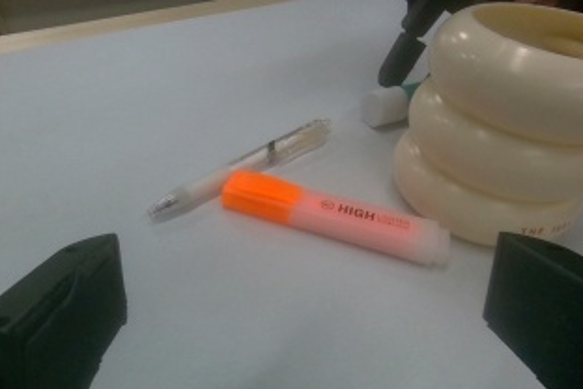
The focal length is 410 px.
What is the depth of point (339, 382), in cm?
16.2
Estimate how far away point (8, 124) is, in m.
0.271
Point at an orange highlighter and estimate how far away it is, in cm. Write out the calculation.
Position in the image: (404, 236)
Opposite edges: (226, 185), (447, 248)
Span in the image = √((447 - 226)² + (248 - 185)²) = 230 px
True span ≈ 11.9 cm
Depth = focal length × true span / span in the image = 410 × 11.9 / 230 = 21.2 cm
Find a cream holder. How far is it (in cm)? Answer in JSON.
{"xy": [537, 96], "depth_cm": 16.1}
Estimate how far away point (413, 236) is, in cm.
20.3
